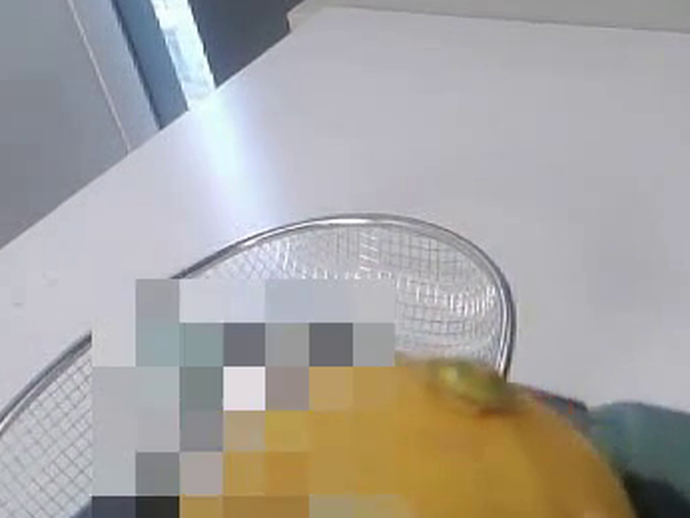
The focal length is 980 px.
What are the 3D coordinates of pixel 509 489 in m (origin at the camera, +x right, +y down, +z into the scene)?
(0.016, 0.022, 0.094)

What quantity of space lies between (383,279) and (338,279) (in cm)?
2.6

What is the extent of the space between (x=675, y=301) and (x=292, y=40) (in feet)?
1.666

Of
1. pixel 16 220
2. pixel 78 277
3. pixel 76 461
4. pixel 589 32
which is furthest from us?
pixel 16 220

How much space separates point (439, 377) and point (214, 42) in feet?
3.909

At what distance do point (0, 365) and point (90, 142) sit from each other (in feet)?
2.057

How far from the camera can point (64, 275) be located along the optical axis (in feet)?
2.162

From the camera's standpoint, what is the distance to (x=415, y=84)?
0.773 meters

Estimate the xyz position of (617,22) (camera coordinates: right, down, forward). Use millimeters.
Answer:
(216, -187, 784)

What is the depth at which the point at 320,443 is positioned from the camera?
98 mm

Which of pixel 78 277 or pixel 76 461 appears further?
pixel 78 277

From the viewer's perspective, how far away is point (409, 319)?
1.590ft

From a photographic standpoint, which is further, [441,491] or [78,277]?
[78,277]

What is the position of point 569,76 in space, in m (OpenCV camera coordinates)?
(0.166, -0.135, 0.730)

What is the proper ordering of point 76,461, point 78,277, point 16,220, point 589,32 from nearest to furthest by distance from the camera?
1. point 76,461
2. point 78,277
3. point 589,32
4. point 16,220

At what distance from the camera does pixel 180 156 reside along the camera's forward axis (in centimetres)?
76.4

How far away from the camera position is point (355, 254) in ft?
1.653

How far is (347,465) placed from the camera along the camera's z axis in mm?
95

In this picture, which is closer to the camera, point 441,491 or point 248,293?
point 441,491

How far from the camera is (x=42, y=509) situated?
0.437m

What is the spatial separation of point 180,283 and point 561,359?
19.6 cm

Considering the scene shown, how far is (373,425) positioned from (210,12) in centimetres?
118.6

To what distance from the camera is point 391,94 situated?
30.28 inches
